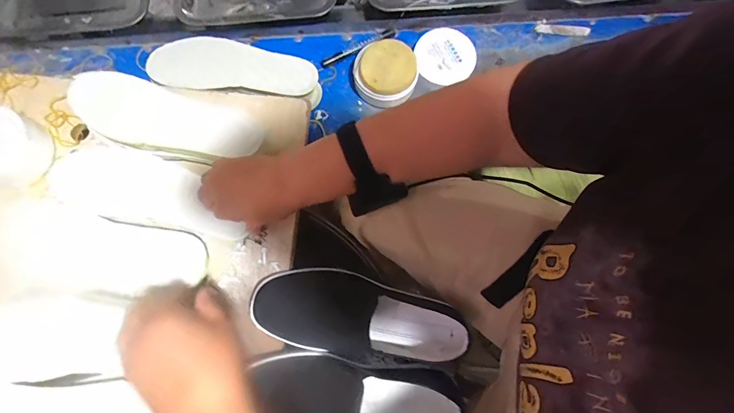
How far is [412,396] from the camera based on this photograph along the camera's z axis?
1.377 ft

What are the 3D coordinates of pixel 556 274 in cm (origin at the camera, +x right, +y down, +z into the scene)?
(15.0, 5.4, 26.8)

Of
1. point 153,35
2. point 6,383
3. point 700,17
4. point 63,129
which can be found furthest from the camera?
point 153,35

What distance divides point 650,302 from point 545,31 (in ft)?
1.876

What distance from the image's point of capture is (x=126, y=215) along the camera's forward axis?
0.432m

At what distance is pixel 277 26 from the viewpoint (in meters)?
0.587

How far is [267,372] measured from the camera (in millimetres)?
372

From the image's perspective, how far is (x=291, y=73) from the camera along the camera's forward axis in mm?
542

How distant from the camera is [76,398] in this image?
0.370 metres

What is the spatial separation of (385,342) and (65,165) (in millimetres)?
502

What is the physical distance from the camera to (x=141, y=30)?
60.7cm

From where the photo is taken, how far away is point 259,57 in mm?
540

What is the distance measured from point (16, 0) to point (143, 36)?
0.195 meters

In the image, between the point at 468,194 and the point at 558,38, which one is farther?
the point at 558,38

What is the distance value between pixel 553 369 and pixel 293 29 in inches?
23.97

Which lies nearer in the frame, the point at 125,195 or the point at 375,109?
the point at 125,195

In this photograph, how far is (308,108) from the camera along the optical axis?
20.62 inches

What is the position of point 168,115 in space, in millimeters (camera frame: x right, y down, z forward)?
(-260, -119, 445)

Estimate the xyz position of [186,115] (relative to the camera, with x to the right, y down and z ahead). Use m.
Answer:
(-0.237, -0.120, 0.445)

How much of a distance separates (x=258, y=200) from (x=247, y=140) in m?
0.124

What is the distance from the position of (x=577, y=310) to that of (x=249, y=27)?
0.626 m

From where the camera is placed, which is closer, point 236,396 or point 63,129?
point 236,396

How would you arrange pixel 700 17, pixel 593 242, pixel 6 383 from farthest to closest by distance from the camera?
pixel 6 383
pixel 593 242
pixel 700 17
